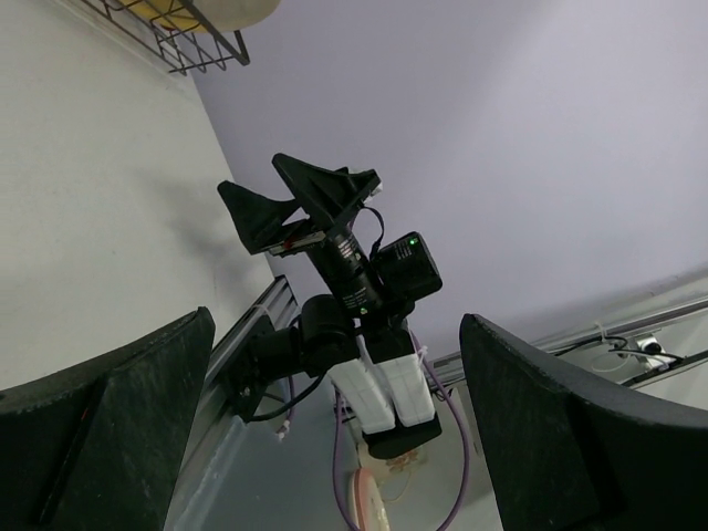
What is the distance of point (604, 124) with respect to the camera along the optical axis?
75.3 centimetres

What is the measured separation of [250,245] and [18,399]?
404 millimetres

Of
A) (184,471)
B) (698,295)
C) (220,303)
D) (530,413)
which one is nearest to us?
(530,413)

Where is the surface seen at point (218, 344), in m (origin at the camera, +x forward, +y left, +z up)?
(0.520, 0.161, -0.092)

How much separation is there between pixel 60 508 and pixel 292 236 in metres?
0.392

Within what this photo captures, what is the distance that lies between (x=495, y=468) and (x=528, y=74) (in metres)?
0.783

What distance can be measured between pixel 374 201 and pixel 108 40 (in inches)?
18.39

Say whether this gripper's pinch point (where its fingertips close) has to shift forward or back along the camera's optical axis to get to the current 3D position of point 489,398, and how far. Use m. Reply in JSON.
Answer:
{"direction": "back", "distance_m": 0.033}

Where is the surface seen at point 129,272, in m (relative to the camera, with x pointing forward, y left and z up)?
(0.394, 0.204, -0.004)

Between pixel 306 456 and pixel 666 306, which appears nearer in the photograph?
pixel 306 456

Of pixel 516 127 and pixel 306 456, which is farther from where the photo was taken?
pixel 516 127

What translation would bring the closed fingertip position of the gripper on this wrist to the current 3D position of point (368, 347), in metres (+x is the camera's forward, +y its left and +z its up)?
(0.364, -0.025, -0.076)

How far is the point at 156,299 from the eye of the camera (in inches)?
16.57

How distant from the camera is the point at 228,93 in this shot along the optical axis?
0.770m

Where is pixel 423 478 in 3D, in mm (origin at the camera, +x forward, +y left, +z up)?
(978, -161, -477)

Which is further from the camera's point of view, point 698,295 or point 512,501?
point 698,295

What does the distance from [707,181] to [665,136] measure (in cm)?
11.6

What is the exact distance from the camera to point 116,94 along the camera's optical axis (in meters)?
0.472

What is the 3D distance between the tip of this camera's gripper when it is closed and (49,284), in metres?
0.259

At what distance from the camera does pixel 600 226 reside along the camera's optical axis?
0.796 metres

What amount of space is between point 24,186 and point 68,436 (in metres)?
0.313

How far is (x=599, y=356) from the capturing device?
2.646 ft

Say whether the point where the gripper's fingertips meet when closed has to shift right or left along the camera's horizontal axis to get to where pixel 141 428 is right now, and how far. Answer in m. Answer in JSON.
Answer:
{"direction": "left", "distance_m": 0.043}

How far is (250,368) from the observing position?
0.544 meters

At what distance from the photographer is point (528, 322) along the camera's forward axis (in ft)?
2.793

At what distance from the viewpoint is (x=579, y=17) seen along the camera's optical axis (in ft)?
2.342

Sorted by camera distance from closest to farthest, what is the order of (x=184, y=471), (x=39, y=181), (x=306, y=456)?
(x=39, y=181), (x=184, y=471), (x=306, y=456)
